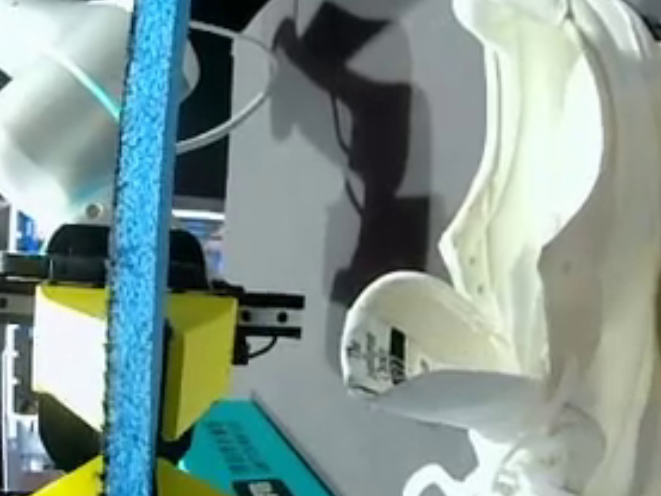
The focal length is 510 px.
Operator: Determine the additional camera distance of pixel (x=239, y=108) over pixel (x=294, y=232). A rough figure will do.
Robot: Roughly 238 mm farther from the camera.
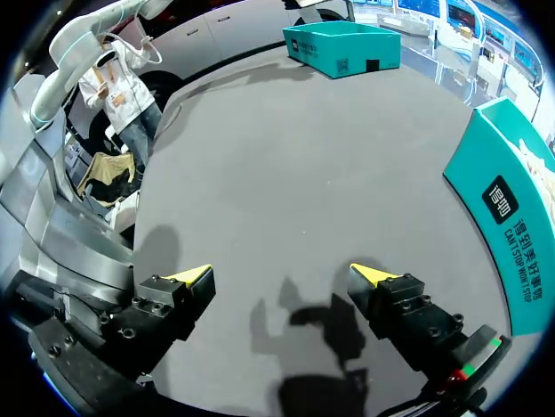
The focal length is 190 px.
Operator: Determine the additional camera distance of pixel (x=277, y=56) over pixel (x=253, y=85). A rough figure will do.
Robot: Roughly 135 mm farther from the camera.
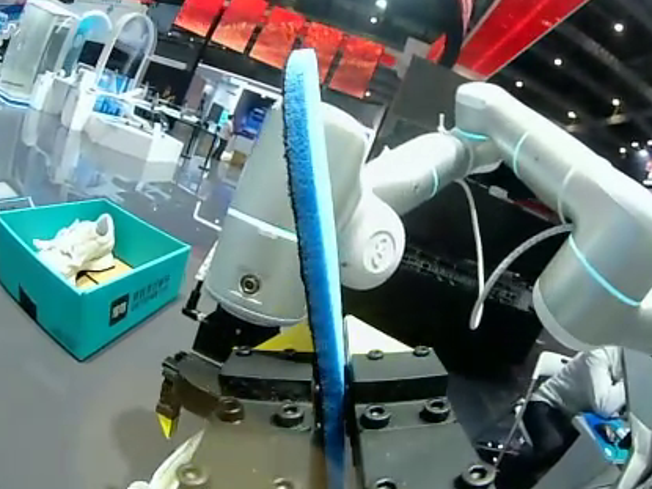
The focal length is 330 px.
Operator: Determine the additional camera distance of pixel (x=365, y=35) over pixel (x=440, y=235). A rough figure will do.
Robot: Roughly 3603 mm farther from the camera.
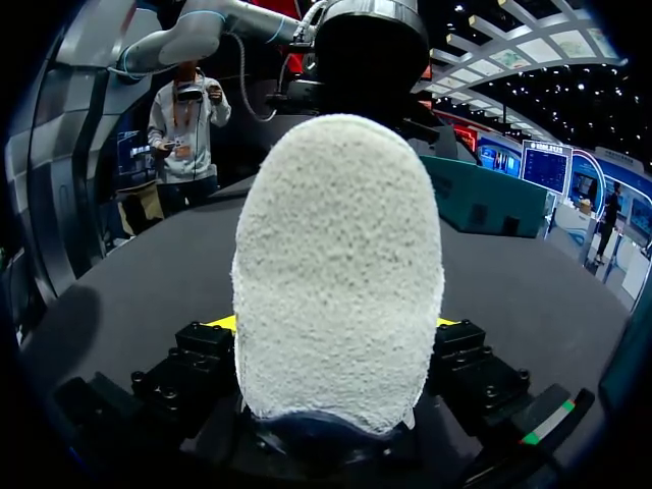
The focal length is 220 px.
Operator: Determine the additional camera distance of pixel (x=165, y=198) over pixel (x=306, y=240). A rough figure will do.
Robot: Roughly 958 mm farther from the camera.
